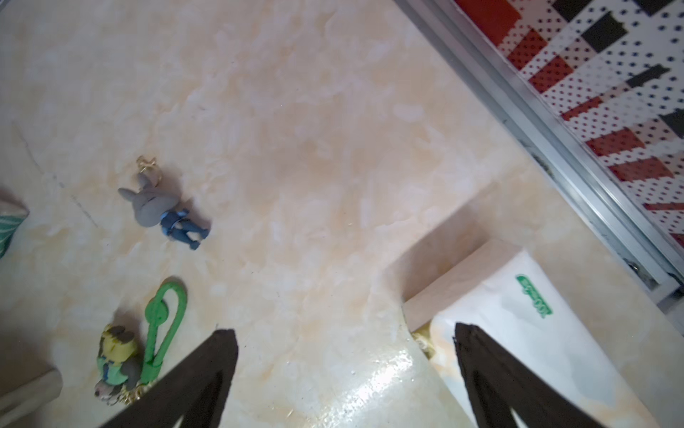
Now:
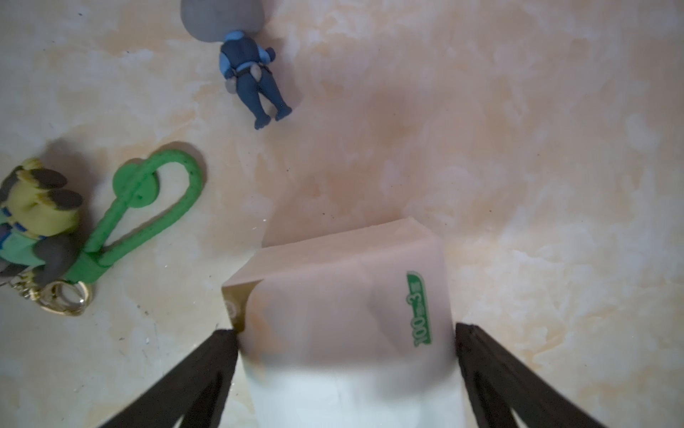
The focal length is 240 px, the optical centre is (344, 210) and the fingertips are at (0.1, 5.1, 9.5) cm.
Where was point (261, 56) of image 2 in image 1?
[180, 215]
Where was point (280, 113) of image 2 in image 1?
[203, 235]
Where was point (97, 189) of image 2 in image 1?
[141, 325]
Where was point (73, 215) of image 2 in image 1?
[132, 344]
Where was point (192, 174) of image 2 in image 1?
[177, 290]
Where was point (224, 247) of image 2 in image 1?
[211, 322]
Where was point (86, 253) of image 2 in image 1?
[145, 362]
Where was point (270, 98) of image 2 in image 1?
[195, 231]
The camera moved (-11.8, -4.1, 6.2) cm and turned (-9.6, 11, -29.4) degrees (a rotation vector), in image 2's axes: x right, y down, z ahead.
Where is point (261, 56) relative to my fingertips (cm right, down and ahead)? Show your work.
In image 1: (180, 215)
Lens distortion: small
Without the rotation = (180, 215) rotated by (9.6, -11, 29.4) degrees = (129, 60)
Shift in x = 129 − 261 = -132 px
Pixels from centre = 129 − 344 = -215 px
Depth = (focal length × move right − pixels from centre × move ahead) / shift = (240 × (-11.8) − (-215) × 6.2) / (-132) = (-2832 − (-1333)) / (-132) = -1499 / (-132) = 11.4 cm
Right of the camera ≈ -3.9 cm
Down from the camera ≈ -6.8 cm
Offset = (right, down, depth) − fingertips = (-3.9, -6.8, 11.4) − (0.1, 5.1, 9.5) = (-4.0, -11.9, 1.9) cm
Is that point where the fingertips would close? no
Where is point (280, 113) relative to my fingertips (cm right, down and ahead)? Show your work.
In image 1: (203, 235)
Lens distortion: small
Without the rotation = (203, 235) rotated by (9.6, -11, 29.4) degrees = (148, 99)
Shift in x = 148 − 280 = -132 px
Pixels from centre = 148 − 344 = -196 px
Depth = (focal length × move right − pixels from centre × move ahead) / shift = (240 × (-11.8) − (-196) × 6.2) / (-132) = (-2832 − (-1215.2)) / (-132) = -1616.8 / (-132) = 12.2 cm
Right of the camera ≈ -3.3 cm
Down from the camera ≈ -4.6 cm
Offset = (right, down, depth) − fingertips = (-3.3, -4.6, 12.2) − (0.1, 5.1, 9.5) = (-3.4, -9.7, 2.7) cm
Is that point where the fingertips would close? no
